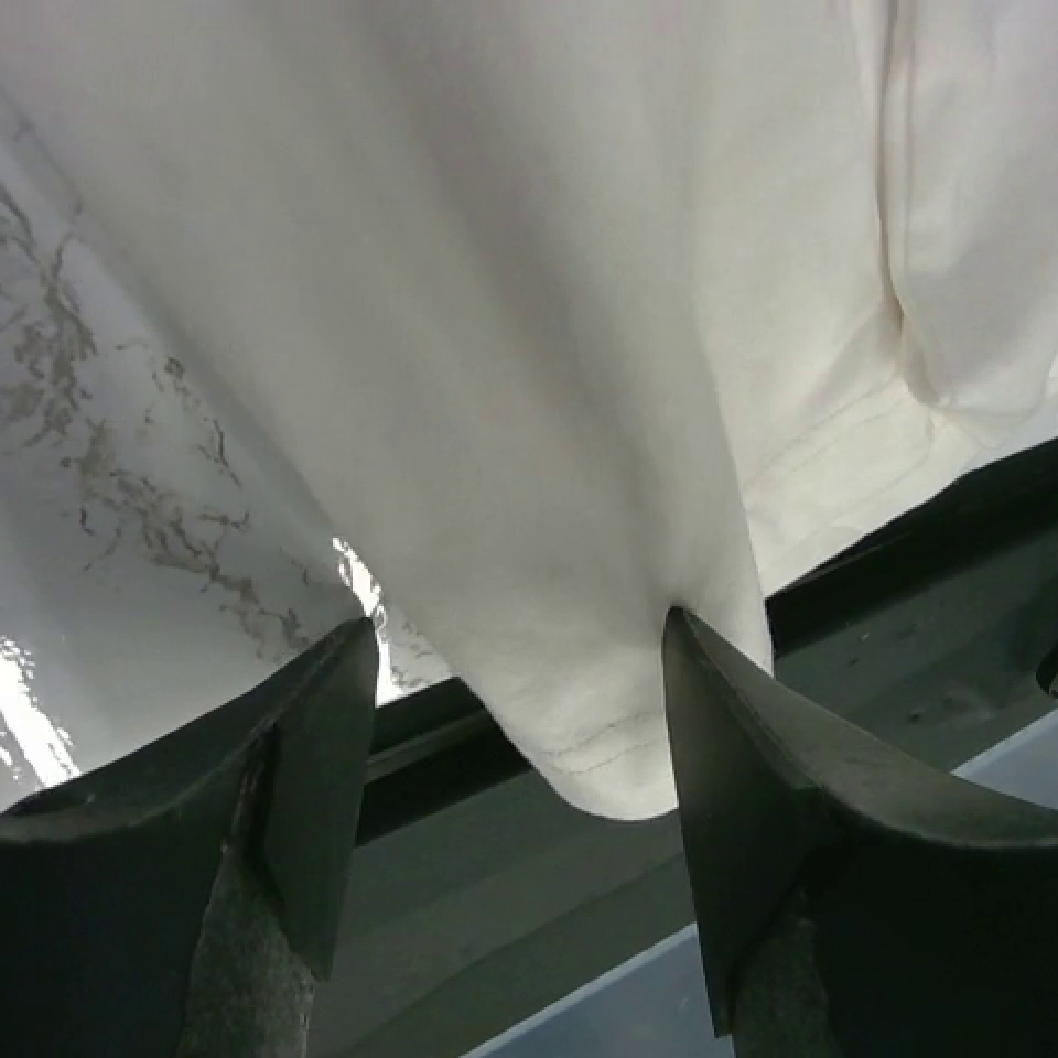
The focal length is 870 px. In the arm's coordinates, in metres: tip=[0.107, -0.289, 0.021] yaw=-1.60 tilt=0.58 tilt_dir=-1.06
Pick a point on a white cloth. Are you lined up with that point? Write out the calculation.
White cloth: pixel (611, 303)
Where the gripper would land: (504, 628)
Error right in the picture ~ 0.016 m
Error up in the picture ~ 0.057 m
Picture right, in the arm's axes = (cos(yaw), sin(yaw)) = (cos(-1.60), sin(-1.60)) = (-0.029, -1.000)
Picture up, in the arm's axes = (-sin(yaw), cos(yaw)) = (1.000, -0.029)
Move = error right * picture right + error up * picture up = 0.016 * (-0.029, -1.000) + 0.057 * (1.000, -0.029) = (0.057, -0.018) m
Goal = tip + move = (0.107, -0.289) + (0.057, -0.018) = (0.164, -0.307) m
Distance to move = sqrt(0.057**2 + (-0.018)**2) = 0.060 m
Lined up (within 0.02 m)? 0.060 >= 0.02, so no
